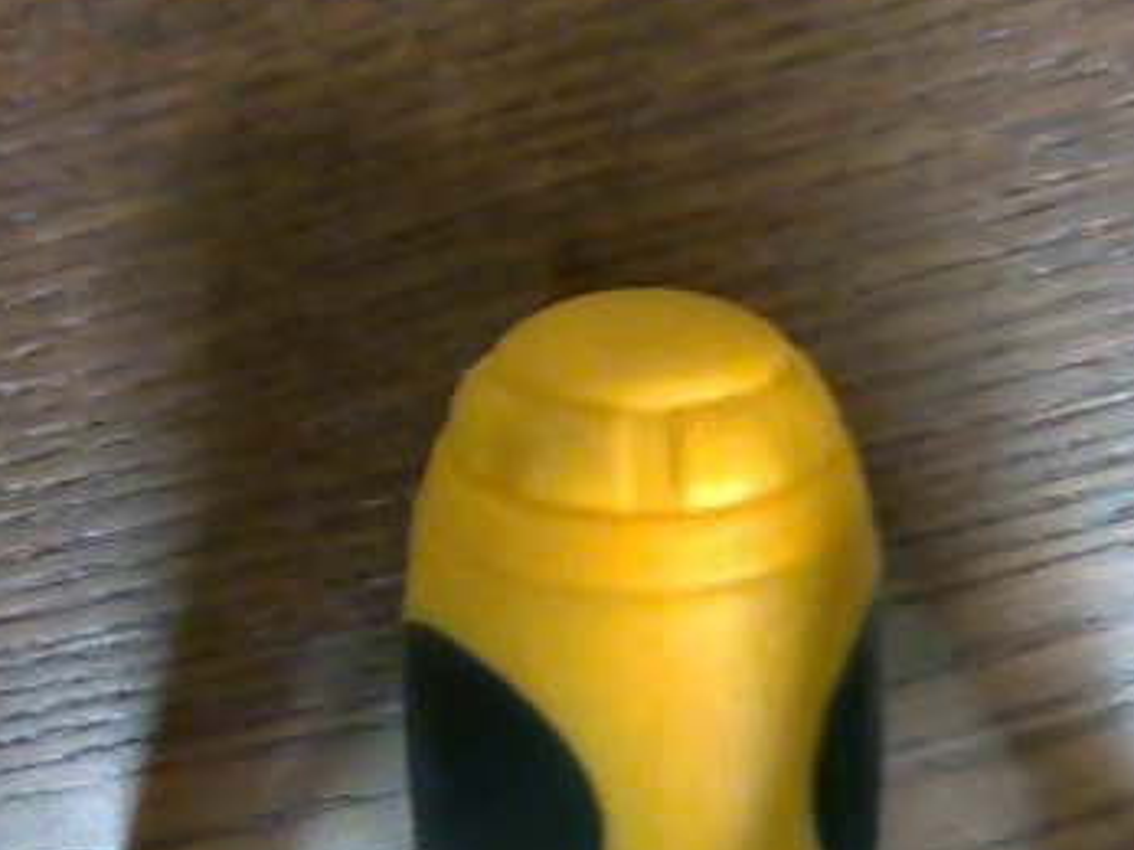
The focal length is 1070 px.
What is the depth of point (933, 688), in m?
0.09
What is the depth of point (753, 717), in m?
0.06
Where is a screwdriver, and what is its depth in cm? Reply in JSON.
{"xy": [645, 554], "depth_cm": 5.2}
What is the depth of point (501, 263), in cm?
7.2
